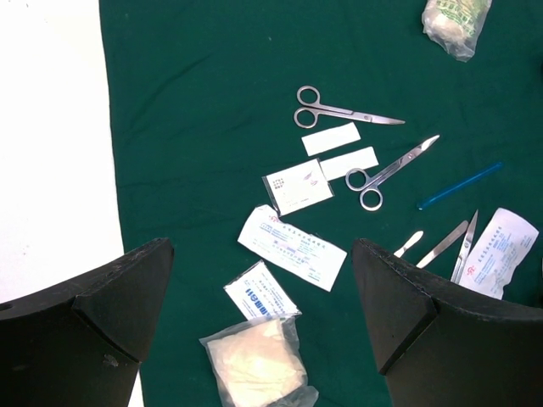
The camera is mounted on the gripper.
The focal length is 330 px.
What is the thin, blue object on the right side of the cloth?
A slender blue stick or tube

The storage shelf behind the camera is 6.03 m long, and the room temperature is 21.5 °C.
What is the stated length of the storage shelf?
The storage shelf is stated to be 6.03 m long.

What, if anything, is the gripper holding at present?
The gripper is not holding anything.

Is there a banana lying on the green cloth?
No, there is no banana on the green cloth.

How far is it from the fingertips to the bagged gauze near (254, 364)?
20.7 centimetres.

